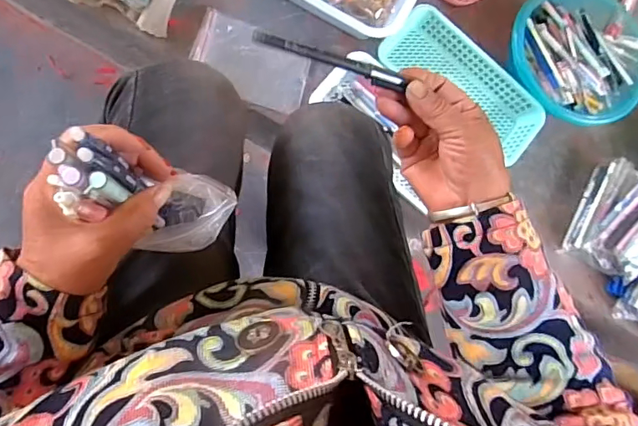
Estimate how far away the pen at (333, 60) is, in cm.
33.3
